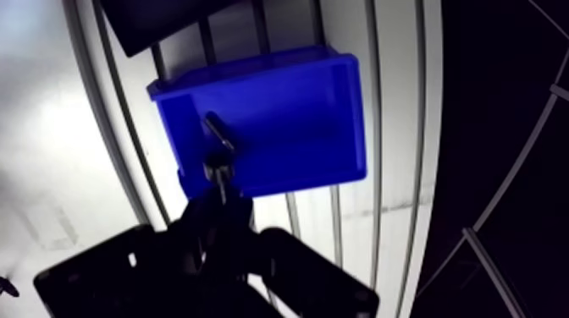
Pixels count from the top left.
Q1. Check: the spot at pixel column 444, row 216 nearer than 860 millimetres to camera? Write 1 for yes and 0 for no.
A1. 0

Q2. Which object has the greater depth, the spot at pixel column 492, row 170 or the spot at pixel column 250, row 223?
A2. spot at pixel column 492, row 170

Q3. Depth of the spot at pixel column 369, row 204 from the viewer? Answer in millimetres. Leave out the unit.
A3. 367

Q4. How much farther off is the spot at pixel column 301, row 233 than the spot at pixel column 183, row 26? Answer in millimetres. Leave out the unit.
A4. 146

Q5. Compute the depth of the spot at pixel column 467, row 234 in camera coordinates. Answer in millimetres. Leave out the unit.
A5. 1674

Q6. How far would I have to move to get from the spot at pixel column 467, row 234 to the spot at pixel column 301, row 233 in a straight line? Answer in millimetres. Leave out the unit.
A6. 1718

